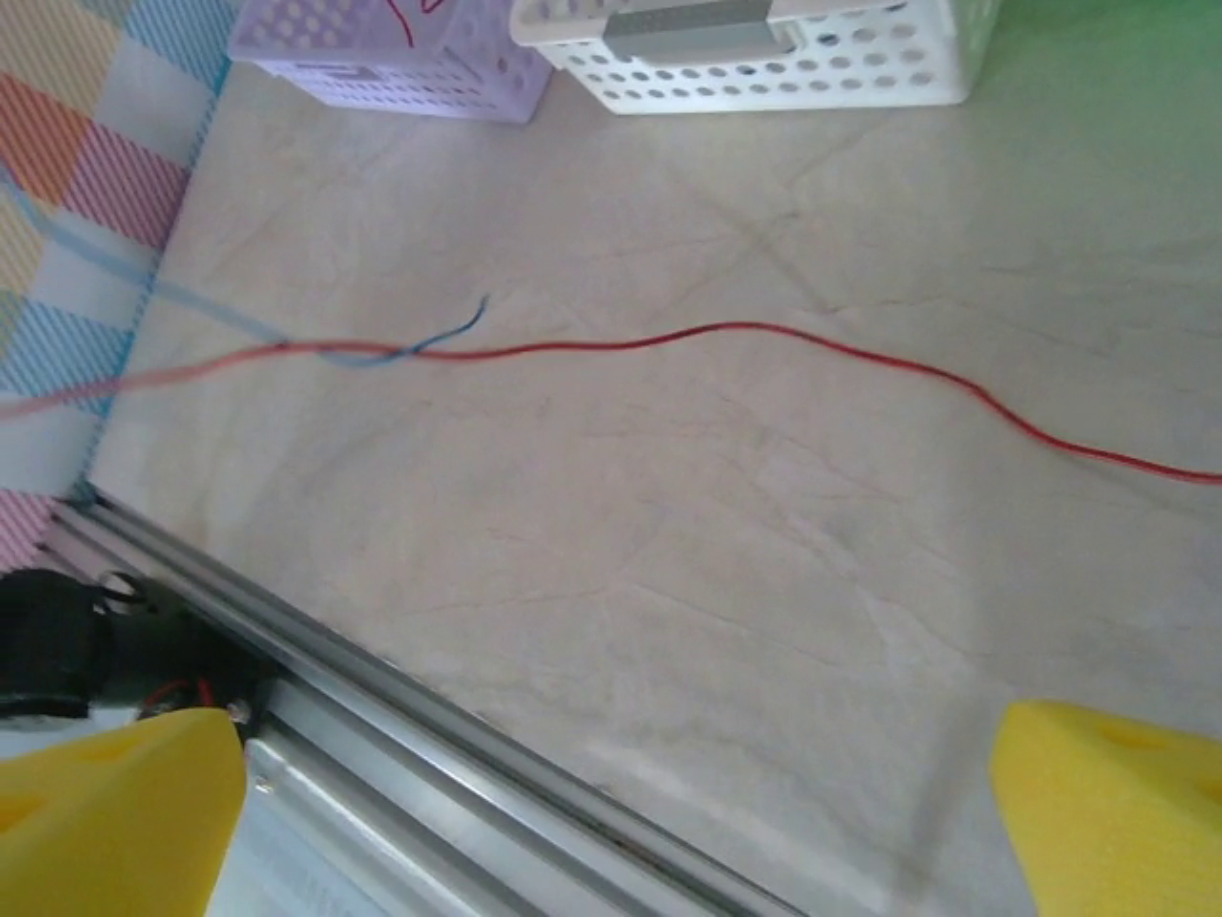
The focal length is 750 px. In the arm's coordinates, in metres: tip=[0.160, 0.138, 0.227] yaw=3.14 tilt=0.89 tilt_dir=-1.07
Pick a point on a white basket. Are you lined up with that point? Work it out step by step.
White basket: at (646, 56)
Going straight down, the gripper lands at: (923, 698)
Gap right in the picture ~ -0.074 m
Gap up in the picture ~ 0.282 m
Picture right, in the arm's axes = (cos(yaw), sin(yaw)) = (cos(3.14), sin(3.14)) = (-1.000, 0.002)
Picture up, in the arm's axes = (-sin(yaw), cos(yaw)) = (-0.002, -1.000)
Move = gap right * picture right + gap up * picture up = -0.074 * (-1.000, 0.002) + 0.282 * (-0.002, -1.000) = (0.073, -0.282) m
Target = tip + move = (0.160, 0.138) + (0.073, -0.282) = (0.233, -0.144) m
Length of the move = sqrt(0.073**2 + (-0.282)**2) = 0.291 m
Lined up (within 0.02 m)? 0.291 >= 0.02, so no
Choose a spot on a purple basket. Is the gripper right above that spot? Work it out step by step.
Purple basket: at (443, 58)
Going straight down, the gripper lands at: (923, 698)
Gap right in the picture ~ -0.188 m
Gap up in the picture ~ 0.329 m
Picture right, in the arm's axes = (cos(yaw), sin(yaw)) = (cos(3.14), sin(3.14)) = (-1.000, 0.002)
Picture up, in the arm's axes = (-sin(yaw), cos(yaw)) = (-0.002, -1.000)
Move = gap right * picture right + gap up * picture up = -0.188 * (-1.000, 0.002) + 0.329 * (-0.002, -1.000) = (0.187, -0.329) m
Target = tip + move = (0.160, 0.138) + (0.187, -0.329) = (0.347, -0.191) m
Length of the move = sqrt(0.187**2 + (-0.329)**2) = 0.378 m
Lined up (within 0.02 m)? 0.378 >= 0.02, so no
